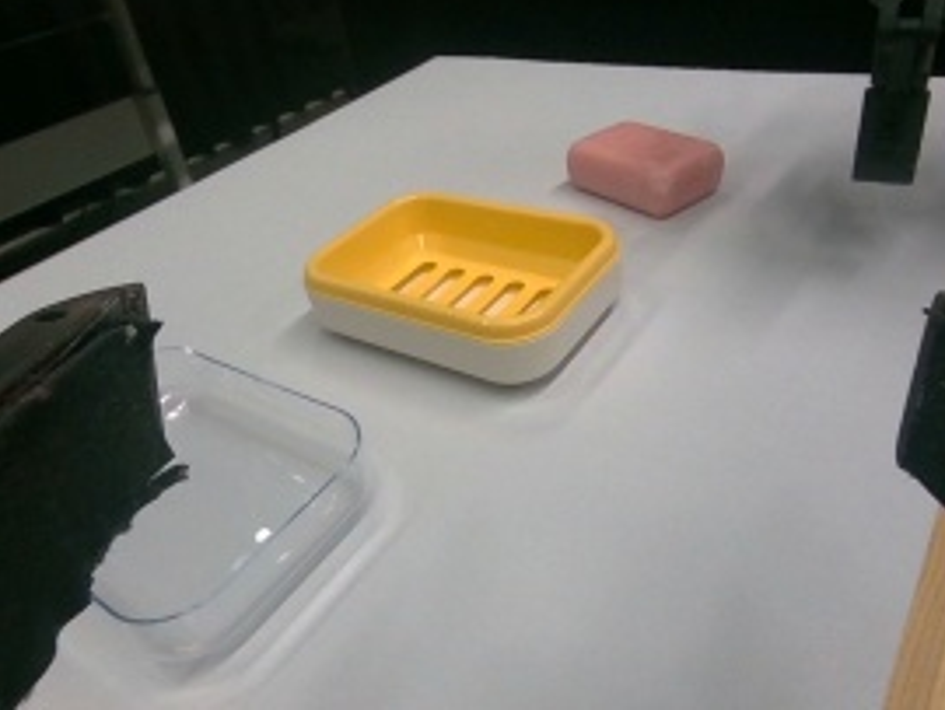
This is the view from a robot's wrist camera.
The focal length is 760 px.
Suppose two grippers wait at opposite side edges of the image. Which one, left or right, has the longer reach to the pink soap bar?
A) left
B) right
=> A
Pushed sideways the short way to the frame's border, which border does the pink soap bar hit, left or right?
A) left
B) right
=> B
